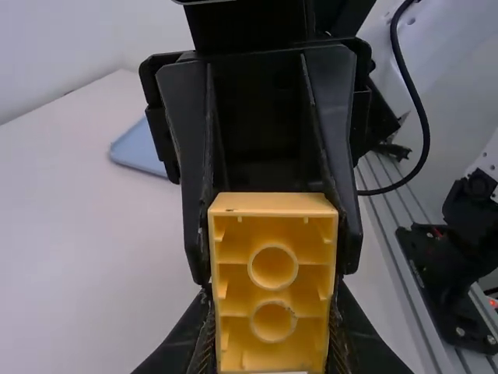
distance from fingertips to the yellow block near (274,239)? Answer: 0.029 m.
